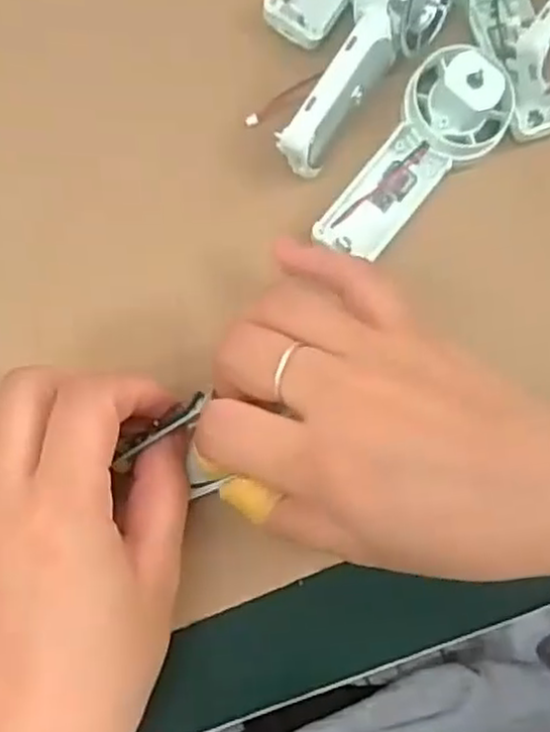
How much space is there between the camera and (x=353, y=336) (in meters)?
0.221

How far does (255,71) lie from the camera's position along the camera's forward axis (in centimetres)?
28.6

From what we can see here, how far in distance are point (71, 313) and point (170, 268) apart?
39 millimetres

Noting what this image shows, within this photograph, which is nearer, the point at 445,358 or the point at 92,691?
the point at 92,691

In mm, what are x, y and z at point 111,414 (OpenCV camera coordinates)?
(-48, 14, 213)

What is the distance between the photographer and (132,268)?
272 mm

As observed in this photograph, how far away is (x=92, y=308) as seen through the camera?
26.4 centimetres

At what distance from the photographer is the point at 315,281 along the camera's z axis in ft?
0.805

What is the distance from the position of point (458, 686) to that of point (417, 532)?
13.9 cm

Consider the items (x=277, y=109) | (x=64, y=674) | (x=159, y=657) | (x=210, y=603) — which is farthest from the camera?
(x=277, y=109)

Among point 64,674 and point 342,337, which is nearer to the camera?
point 64,674

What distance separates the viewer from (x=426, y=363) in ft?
0.716

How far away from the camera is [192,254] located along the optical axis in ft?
0.904

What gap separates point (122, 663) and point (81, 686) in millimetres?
13

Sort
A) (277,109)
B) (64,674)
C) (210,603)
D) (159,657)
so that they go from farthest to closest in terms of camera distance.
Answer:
1. (277,109)
2. (210,603)
3. (159,657)
4. (64,674)

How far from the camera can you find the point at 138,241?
27.5cm

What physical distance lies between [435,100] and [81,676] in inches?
9.11

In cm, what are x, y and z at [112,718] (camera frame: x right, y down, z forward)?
(-4.7, 10.2, 20.4)

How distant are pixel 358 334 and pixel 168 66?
0.136 metres

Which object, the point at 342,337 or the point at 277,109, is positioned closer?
the point at 342,337

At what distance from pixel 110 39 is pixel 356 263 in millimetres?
131

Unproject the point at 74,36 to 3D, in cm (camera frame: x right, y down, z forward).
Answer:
(-7.4, -12.0, 28.3)

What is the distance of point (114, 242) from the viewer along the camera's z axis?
10.73 inches
